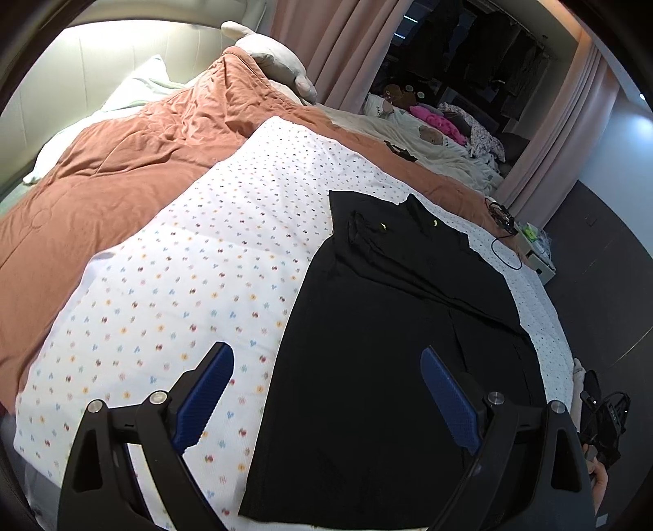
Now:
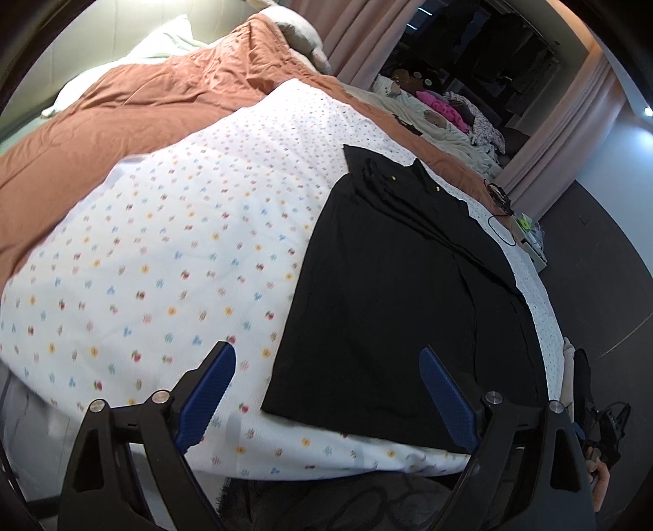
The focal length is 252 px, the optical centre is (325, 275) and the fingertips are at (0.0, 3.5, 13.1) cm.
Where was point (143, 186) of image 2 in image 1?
[115, 291]
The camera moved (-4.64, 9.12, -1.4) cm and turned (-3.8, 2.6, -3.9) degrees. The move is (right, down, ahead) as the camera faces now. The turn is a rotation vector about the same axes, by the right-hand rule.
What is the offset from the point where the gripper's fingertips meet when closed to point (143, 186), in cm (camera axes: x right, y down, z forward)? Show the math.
In image 1: (115, 291)
Lens distortion: too large to triangulate
Depth by eye ≈ 21.9 cm
Right of the camera ≈ -20.7 cm
Down from the camera ≈ -10.1 cm
Offset = (right, down, depth) - fingertips = (-20.7, -10.1, 21.9) - (0.0, 3.5, 13.1) = (-20.7, -13.6, 8.8) cm
Is that point where the fingertips would close? no
